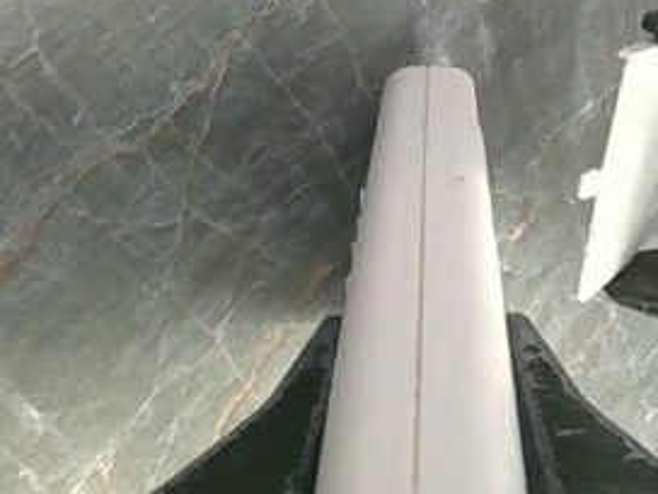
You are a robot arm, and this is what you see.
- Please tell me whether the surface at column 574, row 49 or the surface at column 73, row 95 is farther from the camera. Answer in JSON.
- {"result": "surface at column 574, row 49"}
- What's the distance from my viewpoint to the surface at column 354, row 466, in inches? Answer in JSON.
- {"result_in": 3.5}
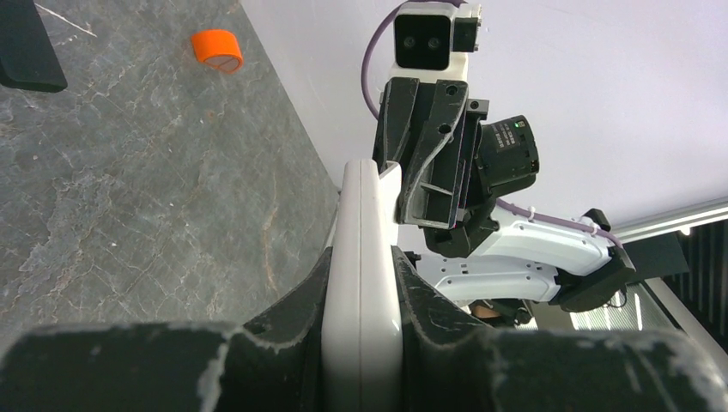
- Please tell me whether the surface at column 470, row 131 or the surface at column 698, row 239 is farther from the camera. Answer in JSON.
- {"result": "surface at column 698, row 239"}
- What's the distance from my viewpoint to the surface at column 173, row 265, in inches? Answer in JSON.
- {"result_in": 12.8}
